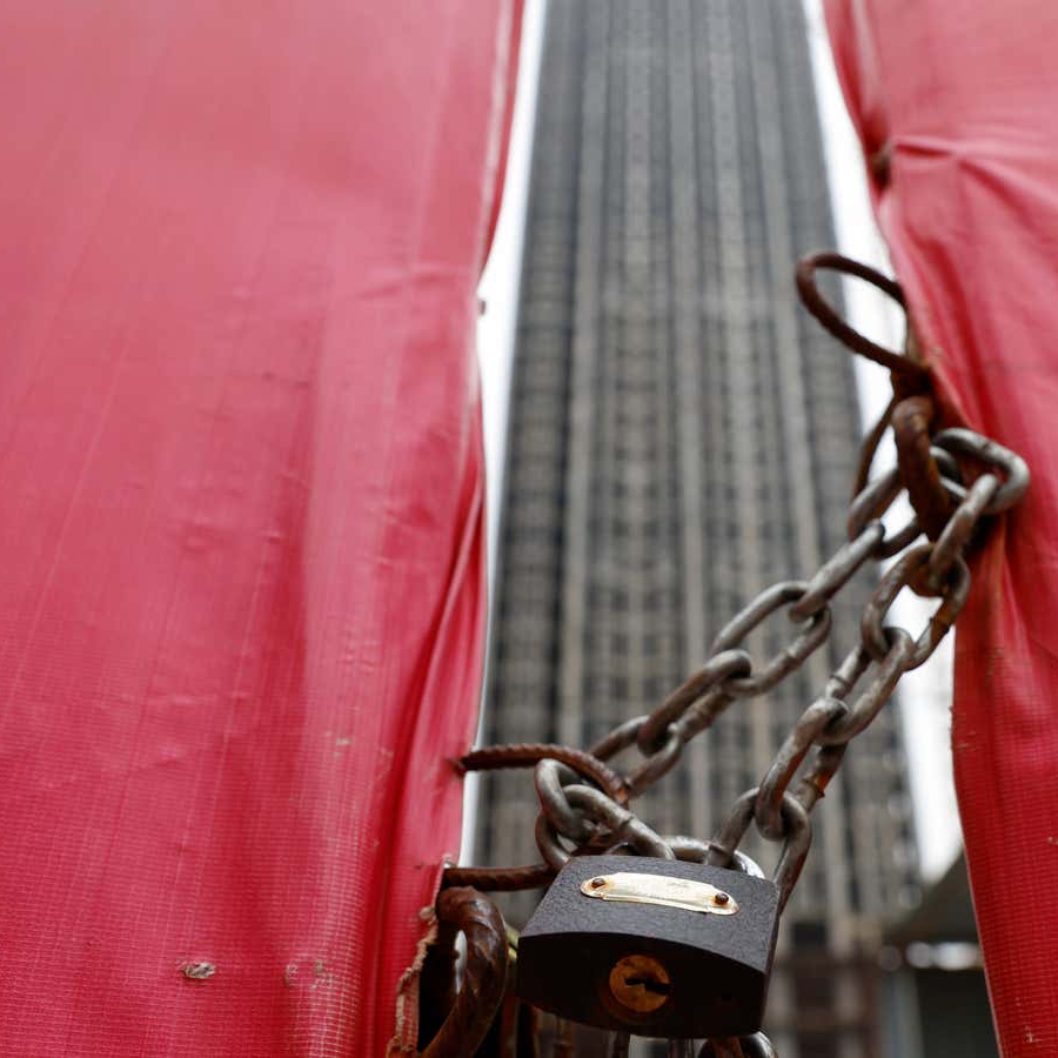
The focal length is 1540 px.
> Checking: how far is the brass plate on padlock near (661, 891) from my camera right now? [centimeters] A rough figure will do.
30
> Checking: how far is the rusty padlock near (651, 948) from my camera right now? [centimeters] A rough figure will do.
29
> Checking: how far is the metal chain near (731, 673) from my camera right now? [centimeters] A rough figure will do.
37
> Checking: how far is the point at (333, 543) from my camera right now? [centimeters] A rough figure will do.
38
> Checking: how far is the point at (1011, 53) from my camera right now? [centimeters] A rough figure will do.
48
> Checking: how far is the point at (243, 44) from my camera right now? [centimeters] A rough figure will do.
47
